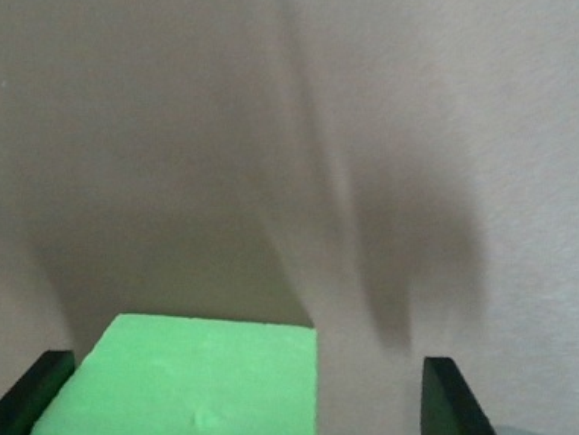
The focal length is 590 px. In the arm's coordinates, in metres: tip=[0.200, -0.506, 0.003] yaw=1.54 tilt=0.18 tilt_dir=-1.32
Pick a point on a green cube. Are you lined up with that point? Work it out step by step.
Green cube: pixel (177, 414)
Spot straight below the gripper: (250, 386)
Offset right in the picture ~ -0.007 m
Offset up in the picture ~ 0.013 m, after correcting for the viewing angle (in raw pixels, the point is below the landing spot)
Picture right, in the arm's axes = (cos(yaw), sin(yaw)) = (cos(1.54), sin(1.54)) = (0.031, 1.000)
Picture up, in the arm's axes = (-sin(yaw), cos(yaw)) = (-1.000, 0.031)
Move = offset right * picture right + offset up * picture up = -0.007 * (0.031, 1.000) + 0.013 * (-1.000, 0.031) = (-0.013, -0.007) m
Goal = tip + move = (0.200, -0.506) + (-0.013, -0.007) = (0.187, -0.513) m
Distance to move = sqrt((-0.013)**2 + (-0.007)**2) = 0.015 m
Lined up (within 0.02 m)? 0.015 < 0.02, so yes
